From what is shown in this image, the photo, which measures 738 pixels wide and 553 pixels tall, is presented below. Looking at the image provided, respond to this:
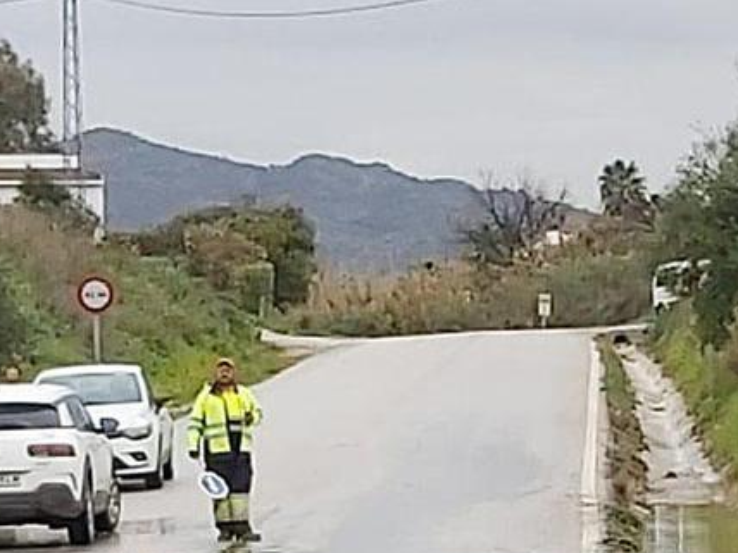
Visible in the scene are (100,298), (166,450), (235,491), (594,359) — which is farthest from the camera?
(594,359)

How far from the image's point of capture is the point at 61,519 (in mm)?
25819

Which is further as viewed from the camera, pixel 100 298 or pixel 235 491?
pixel 100 298

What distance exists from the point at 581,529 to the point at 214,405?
406cm

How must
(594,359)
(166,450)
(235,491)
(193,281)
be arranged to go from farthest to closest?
(193,281) → (594,359) → (166,450) → (235,491)

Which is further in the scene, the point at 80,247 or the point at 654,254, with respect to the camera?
the point at 80,247

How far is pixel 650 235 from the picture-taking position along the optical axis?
52.5m

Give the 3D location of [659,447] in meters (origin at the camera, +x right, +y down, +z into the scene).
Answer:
(4.53, 2.66, 41.56)

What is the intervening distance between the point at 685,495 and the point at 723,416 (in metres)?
9.97

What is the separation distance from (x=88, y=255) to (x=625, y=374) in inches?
668

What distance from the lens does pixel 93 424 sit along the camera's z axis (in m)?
27.9

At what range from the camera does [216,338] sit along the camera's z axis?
6952 centimetres

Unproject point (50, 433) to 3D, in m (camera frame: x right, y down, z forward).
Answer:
(-3.08, 1.52, 25.90)

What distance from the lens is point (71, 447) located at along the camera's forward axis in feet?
84.7

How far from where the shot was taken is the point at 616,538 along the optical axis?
26.0m

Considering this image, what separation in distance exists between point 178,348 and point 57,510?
38.1 metres

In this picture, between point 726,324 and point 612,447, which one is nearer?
point 612,447

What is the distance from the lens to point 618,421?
43844mm

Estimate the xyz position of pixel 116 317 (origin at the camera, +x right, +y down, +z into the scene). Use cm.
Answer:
(-587, 96, 6214)

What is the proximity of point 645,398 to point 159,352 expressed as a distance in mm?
13568

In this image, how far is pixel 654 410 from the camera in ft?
163

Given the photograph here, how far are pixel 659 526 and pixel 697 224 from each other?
19.3 metres

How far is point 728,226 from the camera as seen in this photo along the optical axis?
4649 cm
